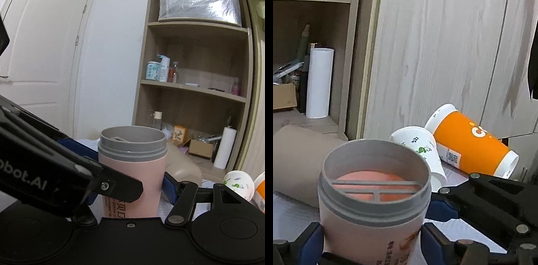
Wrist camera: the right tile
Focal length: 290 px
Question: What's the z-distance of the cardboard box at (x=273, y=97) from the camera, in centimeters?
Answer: roughly 69.7 cm

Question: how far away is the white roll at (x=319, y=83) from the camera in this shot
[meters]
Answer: roughly 0.684 m

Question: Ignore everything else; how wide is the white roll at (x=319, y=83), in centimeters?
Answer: roughly 6.1 cm

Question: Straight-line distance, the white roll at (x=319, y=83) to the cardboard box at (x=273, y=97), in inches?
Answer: roughly 5.1 in

